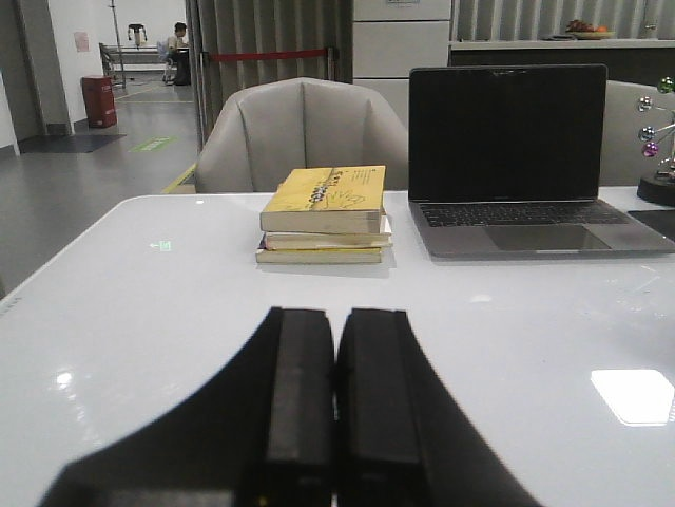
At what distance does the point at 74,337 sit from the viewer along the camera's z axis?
488mm

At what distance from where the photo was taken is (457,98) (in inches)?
31.17

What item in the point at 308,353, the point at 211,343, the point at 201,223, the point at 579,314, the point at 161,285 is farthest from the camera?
the point at 201,223

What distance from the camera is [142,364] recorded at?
17.56 inches

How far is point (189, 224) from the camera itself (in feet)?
2.522

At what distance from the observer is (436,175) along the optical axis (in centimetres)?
81.5

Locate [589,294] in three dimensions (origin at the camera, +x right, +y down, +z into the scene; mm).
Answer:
(264, 68, 549)

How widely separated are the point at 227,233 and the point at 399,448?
678 millimetres

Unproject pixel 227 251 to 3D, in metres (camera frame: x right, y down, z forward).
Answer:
(-0.144, 0.028, 0.670)

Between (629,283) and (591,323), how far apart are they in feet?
0.367

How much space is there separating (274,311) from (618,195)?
901mm

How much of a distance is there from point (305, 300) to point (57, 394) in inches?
9.35

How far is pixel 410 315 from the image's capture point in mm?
514

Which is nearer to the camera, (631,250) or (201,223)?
(631,250)

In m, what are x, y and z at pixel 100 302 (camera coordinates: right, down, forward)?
(-0.250, 0.076, 0.549)

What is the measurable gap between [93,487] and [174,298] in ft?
1.708

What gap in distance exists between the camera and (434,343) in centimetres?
46.8

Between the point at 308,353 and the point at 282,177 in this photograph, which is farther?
the point at 282,177

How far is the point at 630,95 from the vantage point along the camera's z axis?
1080mm

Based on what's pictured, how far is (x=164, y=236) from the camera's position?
0.725 m

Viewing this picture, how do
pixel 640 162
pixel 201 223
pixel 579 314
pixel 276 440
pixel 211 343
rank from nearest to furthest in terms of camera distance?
pixel 276 440
pixel 211 343
pixel 579 314
pixel 201 223
pixel 640 162

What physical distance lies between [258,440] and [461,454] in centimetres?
2.8
